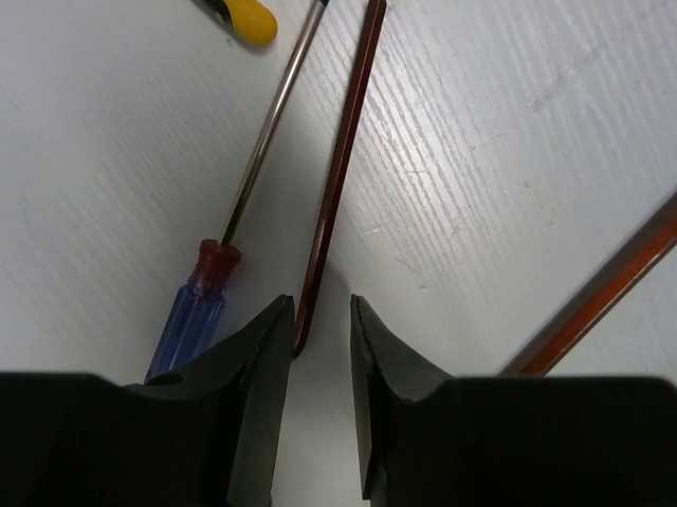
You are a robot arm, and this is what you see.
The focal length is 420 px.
Q1. Distance between the spot at 171,302 and the reddish-brown hex key near 336,170 please
(a) 0.081 meters
(b) 0.166 meters
A1. (a)

Q2. Distance between the blue-handled screwdriver near 191,318 and the spot at 493,57 please
(a) 0.141 meters
(b) 0.251 meters
(c) 0.788 meters
(d) 0.444 meters
A2. (a)

Q3. Distance between the spot at 112,38 and the spot at 302,390 please
(a) 0.070 meters
(b) 0.034 meters
(c) 0.017 meters
(d) 0.146 meters
A3. (d)

Q4. Distance between the spot at 529,334 and the spot at 343,39 please
(a) 0.202 meters
(b) 0.135 meters
A4. (b)

Q5. Distance of the blue-handled screwdriver near 191,318 from the lens?
(a) 0.151 meters
(b) 0.100 meters
A5. (a)

